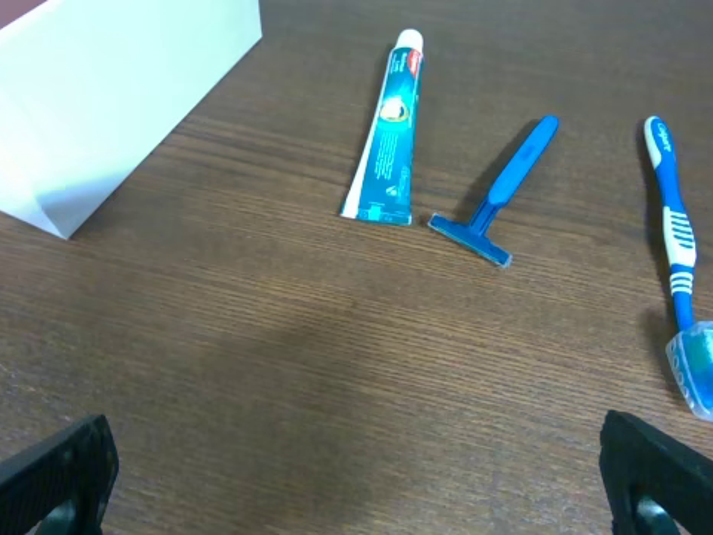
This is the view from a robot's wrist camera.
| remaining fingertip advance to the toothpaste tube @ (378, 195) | 16 centimetres |
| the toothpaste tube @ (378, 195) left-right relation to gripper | right |
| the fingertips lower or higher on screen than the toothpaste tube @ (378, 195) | lower |
